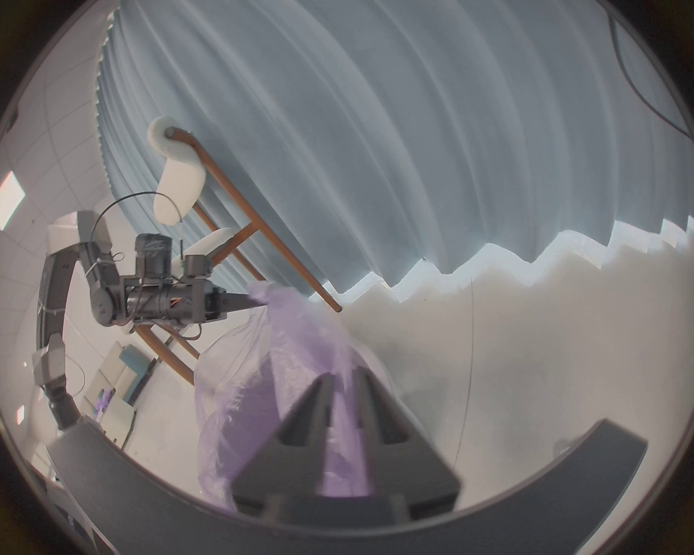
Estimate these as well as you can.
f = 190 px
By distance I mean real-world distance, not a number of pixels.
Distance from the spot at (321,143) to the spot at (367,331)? I'd say 47 cm.
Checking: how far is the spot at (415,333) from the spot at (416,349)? Approximately 4 cm.
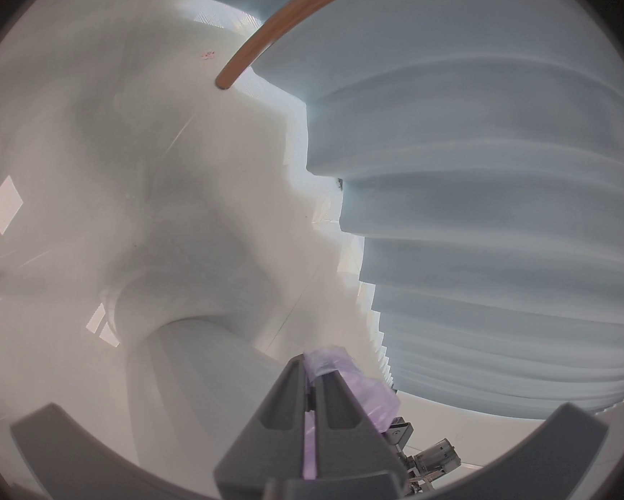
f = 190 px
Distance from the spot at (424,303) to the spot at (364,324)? I'd say 26 cm.
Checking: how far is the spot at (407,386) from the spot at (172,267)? Approximately 197 cm.
